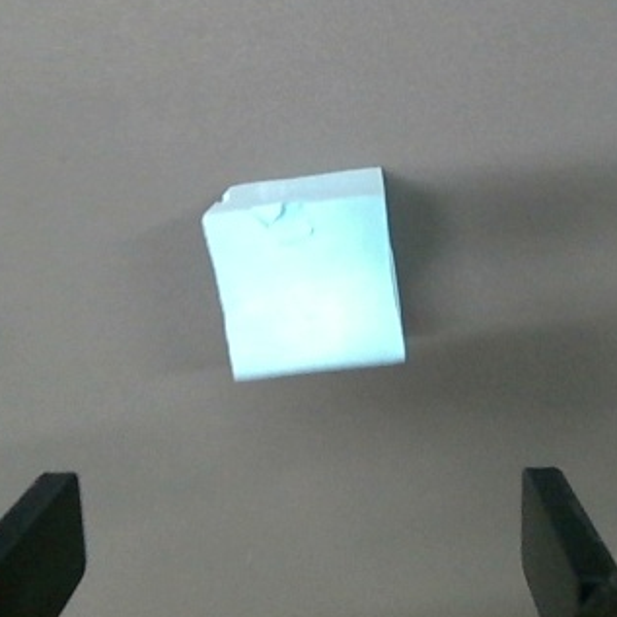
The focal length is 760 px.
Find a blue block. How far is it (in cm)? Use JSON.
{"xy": [300, 254], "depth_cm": 24.3}
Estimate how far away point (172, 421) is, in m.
0.332
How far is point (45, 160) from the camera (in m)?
0.305
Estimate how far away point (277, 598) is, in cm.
35.3
